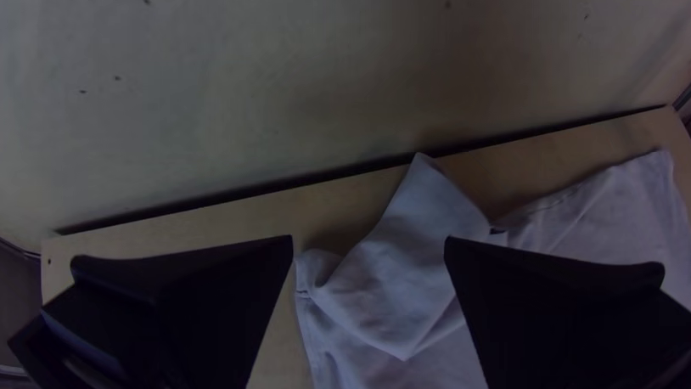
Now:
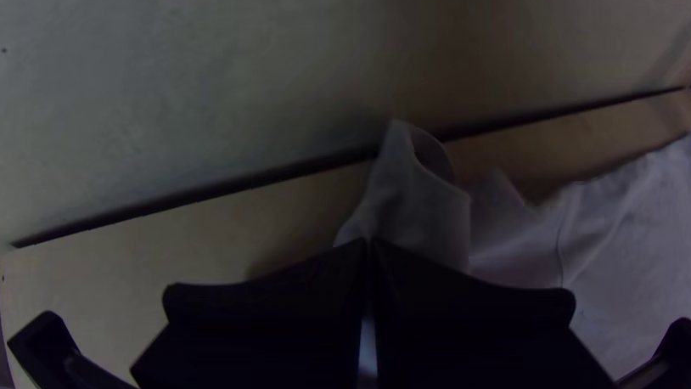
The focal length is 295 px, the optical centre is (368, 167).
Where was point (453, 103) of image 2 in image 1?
[442, 130]
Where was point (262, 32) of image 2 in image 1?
[324, 90]
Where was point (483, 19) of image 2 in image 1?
[464, 77]
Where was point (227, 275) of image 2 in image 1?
hidden
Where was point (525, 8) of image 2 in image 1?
[495, 68]
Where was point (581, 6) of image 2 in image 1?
[542, 59]
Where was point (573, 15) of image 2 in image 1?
[535, 66]
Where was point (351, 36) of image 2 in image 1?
[378, 92]
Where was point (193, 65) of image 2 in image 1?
[277, 106]
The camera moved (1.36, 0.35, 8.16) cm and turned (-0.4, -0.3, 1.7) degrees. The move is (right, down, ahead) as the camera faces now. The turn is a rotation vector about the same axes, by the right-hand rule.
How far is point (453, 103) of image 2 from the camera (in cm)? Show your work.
Match in image 1: (442, 130)
Lens distortion: small
Without the rotation = (442, 130) rotated by (0.4, 0.3, -1.7) degrees = (443, 126)
Parallax in y = 126 − 103 = 23 px
Pixels from centre = 126 − 167 = -41 px
Depth = (focal length × move down − pixels from centre × move ahead) / parallax = (295 × 0.35 − (-41) × 8.16) / 23 = (103.25 − (-334.56)) / 23 = 437.81 / 23 = 19.0 cm
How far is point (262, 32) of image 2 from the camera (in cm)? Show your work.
Match in image 1: (324, 90)
Lens distortion: too large to triangulate
Estimated depth ≈ 10.4 cm
